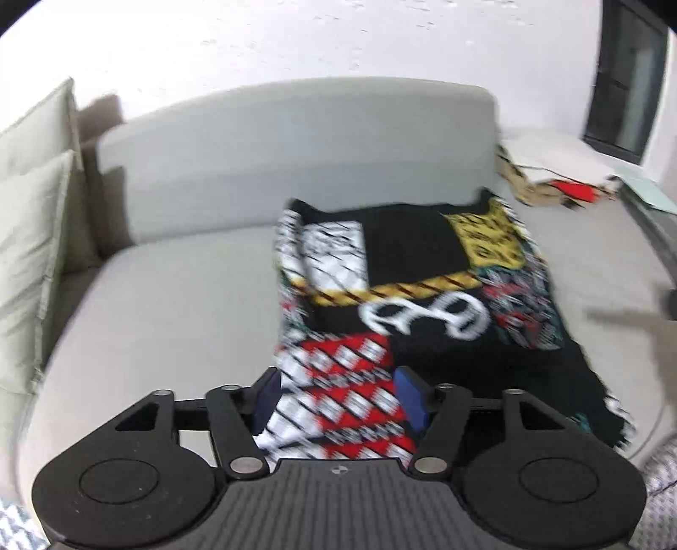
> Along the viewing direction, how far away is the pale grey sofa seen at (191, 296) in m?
Around 0.440 m
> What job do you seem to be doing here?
I seem to be handling a piece of clothing laid out on a sofa, perhaps to fold it.
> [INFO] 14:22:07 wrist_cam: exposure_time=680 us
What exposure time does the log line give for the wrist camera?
The log gives an exposure time of 680 us.
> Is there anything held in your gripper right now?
Nothing that I can see.
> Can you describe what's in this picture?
A black garment with red, white and yellow patterned panels lies on a pale grey sofa against a white wall, with cushions on the left and the gripper in the foreground.
